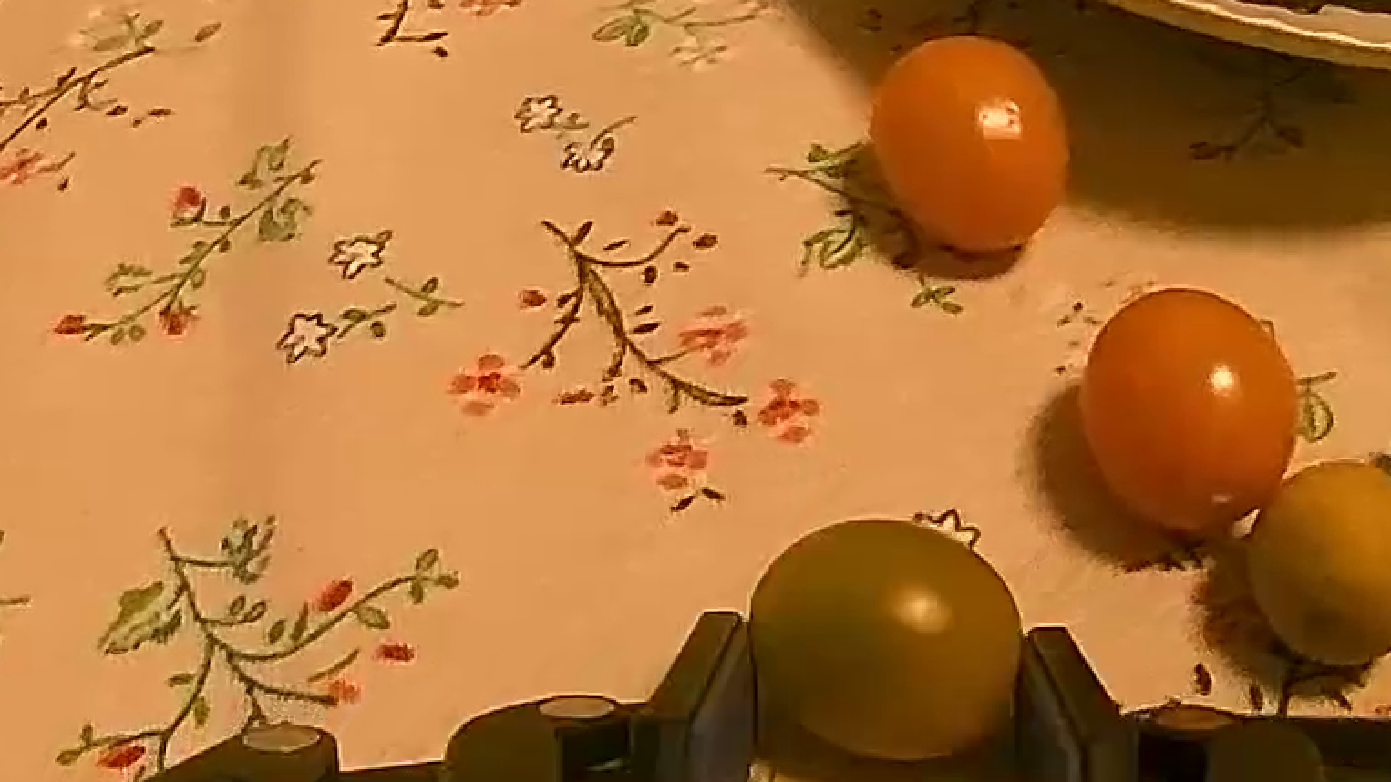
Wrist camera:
To get the olive-green tomato at (886, 638) over to the orange tomato at (1191, 391), would it have to go right or left in the image?
A. left
B. right
=> B. right
in the photo, does the orange tomato at (1191, 391) have to go down or up to get to the olive-green tomato at (886, 638)?
A. up
B. down
=> B. down
Quick one: the orange tomato at (1191, 391) wider than 10 mm?
A. No
B. Yes
=> B. Yes
